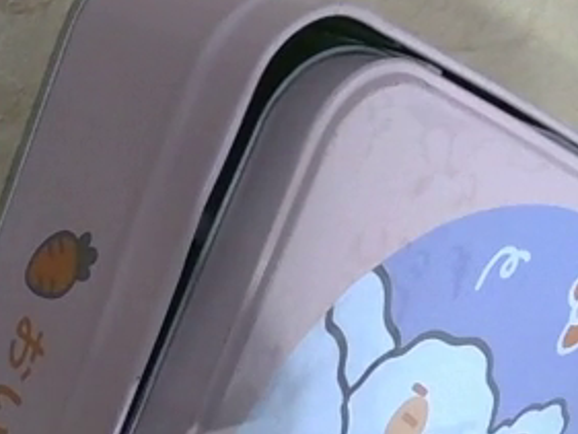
* **more distant of the spot at <517, 15> / the spot at <295, 309>:** spot at <517, 15>
* **distance between the spot at <422, 299> and the spot at <515, 3> (centimeters):** 12.6
* **the spot at <42, 311> distance from the spot at <449, 190> (centimeters):** 8.0
* **deeper object, the spot at <515, 3> vs the spot at <449, 190>:** spot at <515, 3>
* **dist the spot at <295, 309> to the spot at <270, 91> (centimeters):** 3.7
* **the spot at <422, 299> depth from viewpoint (centimeters):** 17.9
* **estimated depth of the spot at <270, 91> (centimeters):** 14.9
